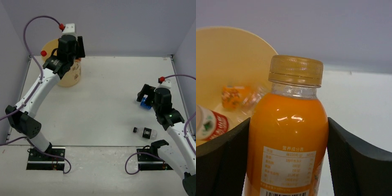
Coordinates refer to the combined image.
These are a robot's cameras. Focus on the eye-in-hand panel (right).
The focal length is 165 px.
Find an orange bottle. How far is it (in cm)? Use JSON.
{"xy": [287, 135], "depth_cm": 10.1}
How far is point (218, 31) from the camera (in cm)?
29.8
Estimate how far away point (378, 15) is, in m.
0.411
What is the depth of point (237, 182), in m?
0.102
